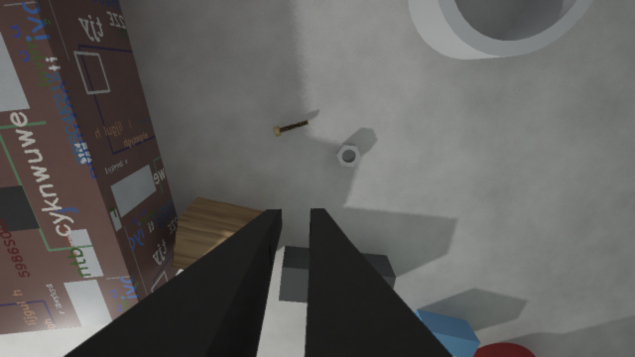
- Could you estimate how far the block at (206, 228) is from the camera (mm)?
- 217 millimeters.
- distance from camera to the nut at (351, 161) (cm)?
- 24.2 centimeters.
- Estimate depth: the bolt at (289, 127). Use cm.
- 23.3 centimeters.
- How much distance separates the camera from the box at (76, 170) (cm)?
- 16.9 centimeters.
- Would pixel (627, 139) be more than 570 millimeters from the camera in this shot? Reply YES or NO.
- NO.
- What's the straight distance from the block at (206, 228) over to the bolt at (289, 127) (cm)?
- 9.1 centimeters.
